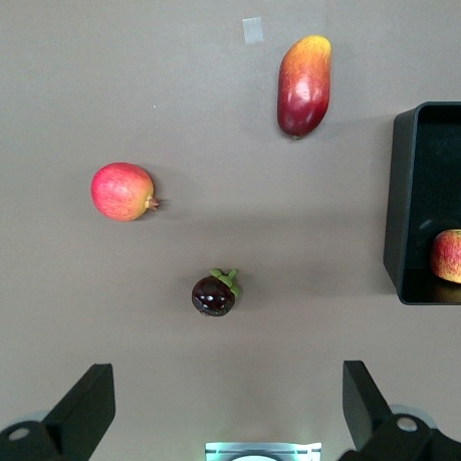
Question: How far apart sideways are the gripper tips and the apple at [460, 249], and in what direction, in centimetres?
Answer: right: 27.8 cm

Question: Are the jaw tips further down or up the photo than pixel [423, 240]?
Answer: down

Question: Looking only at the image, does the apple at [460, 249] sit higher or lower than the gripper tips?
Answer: higher

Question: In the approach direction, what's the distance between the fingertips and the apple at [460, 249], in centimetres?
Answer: approximately 34.3 cm

